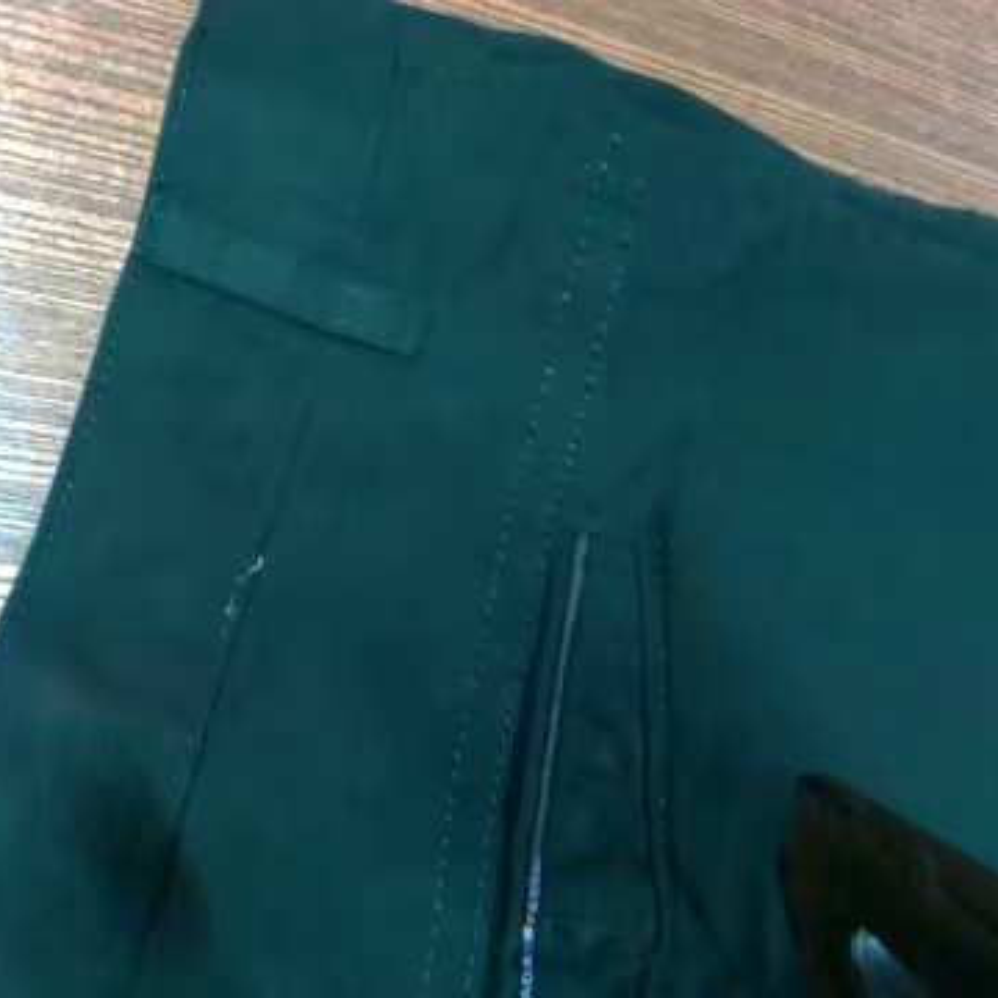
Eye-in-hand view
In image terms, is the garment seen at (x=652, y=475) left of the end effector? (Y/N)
N
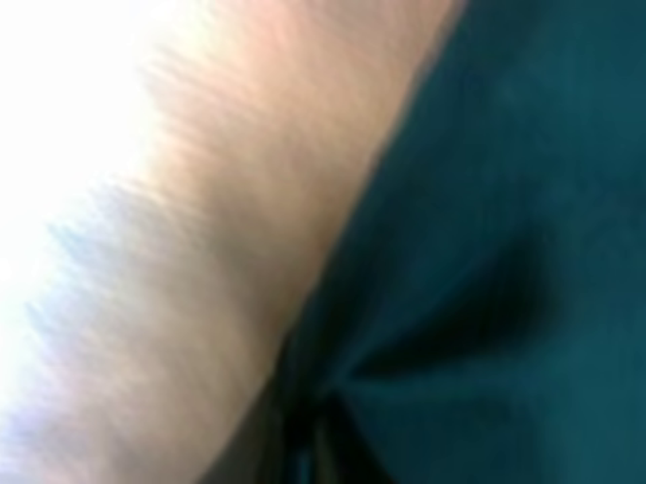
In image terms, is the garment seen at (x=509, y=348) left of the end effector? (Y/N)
N
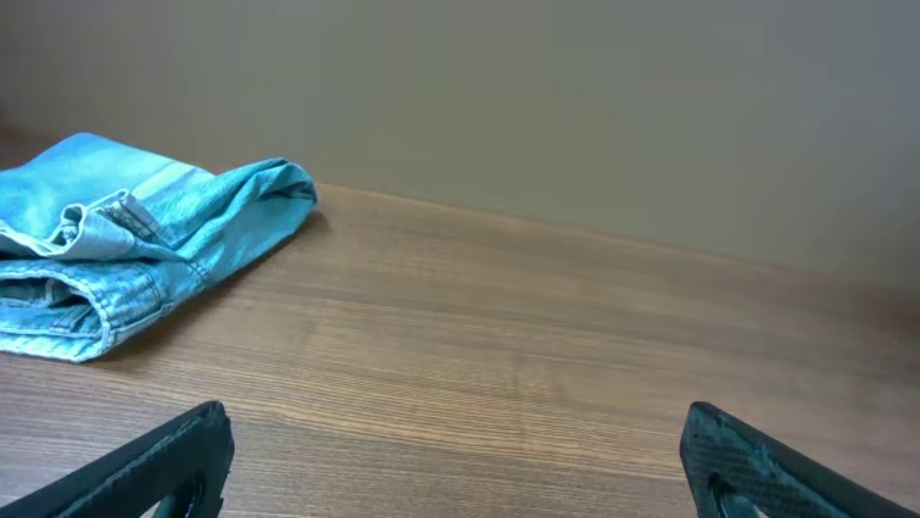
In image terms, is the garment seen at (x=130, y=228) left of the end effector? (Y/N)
Y
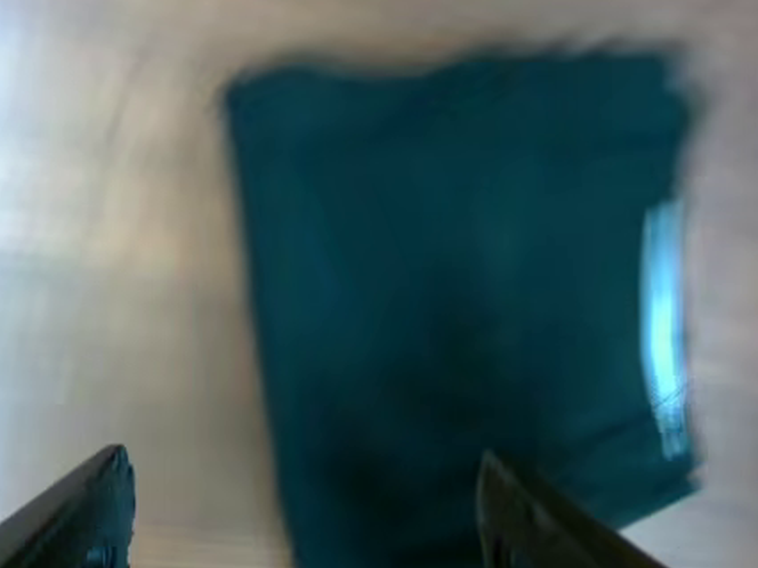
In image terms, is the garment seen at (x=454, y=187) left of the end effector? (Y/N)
N
